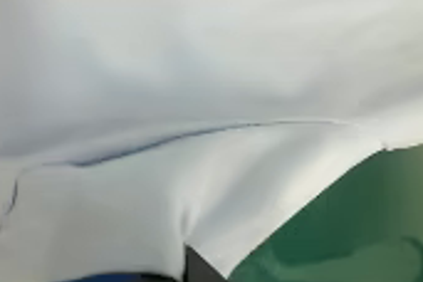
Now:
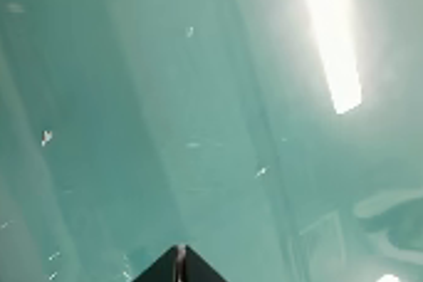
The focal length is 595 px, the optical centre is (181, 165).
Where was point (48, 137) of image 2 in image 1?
out of view
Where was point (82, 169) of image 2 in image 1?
out of view
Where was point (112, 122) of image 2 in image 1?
out of view
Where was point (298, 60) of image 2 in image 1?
out of view
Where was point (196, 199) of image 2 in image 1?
out of view
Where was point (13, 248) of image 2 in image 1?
out of view
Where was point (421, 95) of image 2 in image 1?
out of view
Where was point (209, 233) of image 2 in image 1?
out of view
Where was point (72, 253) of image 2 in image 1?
out of view
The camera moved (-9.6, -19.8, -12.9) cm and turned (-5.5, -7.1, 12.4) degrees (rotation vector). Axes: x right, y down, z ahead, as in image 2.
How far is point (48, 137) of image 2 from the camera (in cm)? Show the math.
Match in image 1: out of view, so can't triangulate
Depth ~ 30.2 cm
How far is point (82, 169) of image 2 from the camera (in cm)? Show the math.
Match in image 1: out of view, so can't triangulate
Depth ~ 31.4 cm
